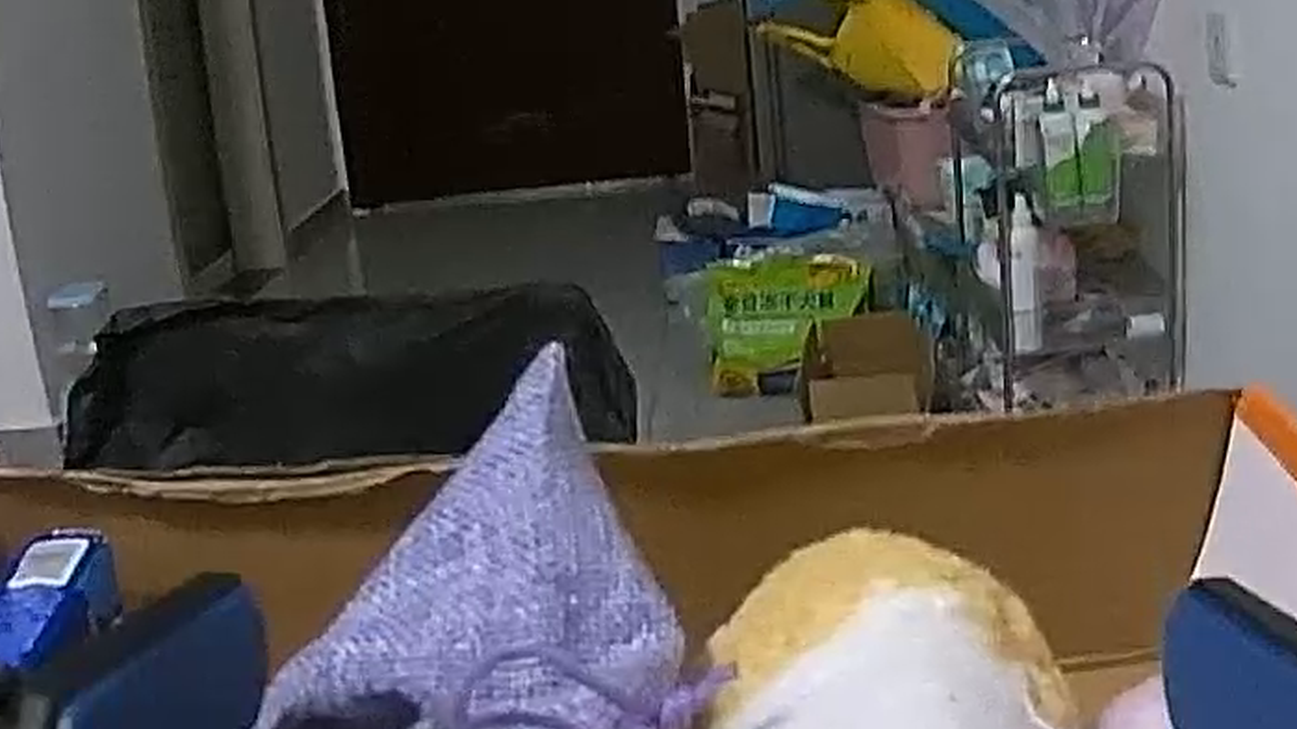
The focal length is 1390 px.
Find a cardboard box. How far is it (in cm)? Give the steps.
Position in the image: (865, 368)
Endpoints: (803, 372), (932, 360)
Apparent span = √((932 − 803)² + (372 − 360)²) = 130 px
True span ≈ 19.5 cm
Distance from the camera = focal length × true span / apparent span = 1390 × 19.5 / 130 = 208.5 cm
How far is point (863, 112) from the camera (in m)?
2.63
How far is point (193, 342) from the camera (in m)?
1.11
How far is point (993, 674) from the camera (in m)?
0.17
